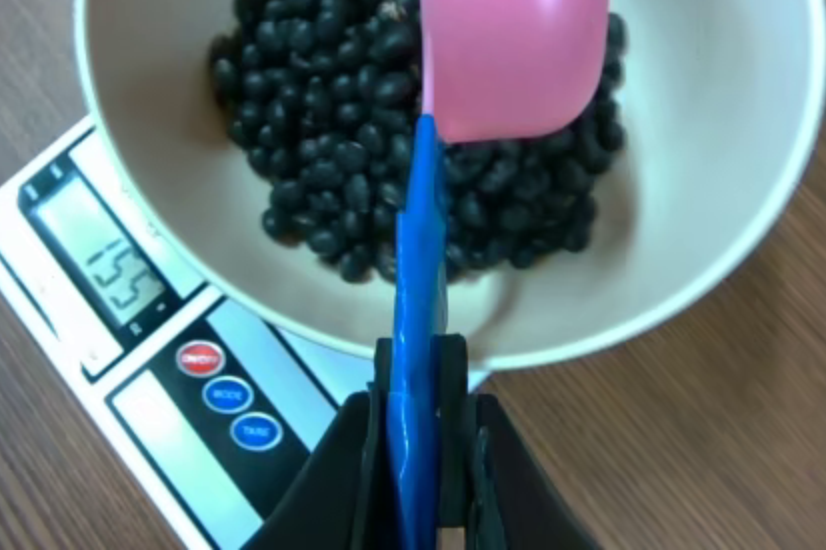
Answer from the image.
- Before I pick it up, is the display at x=107, y=259 wider than 0.8 centimetres? (Y/N)
- Y
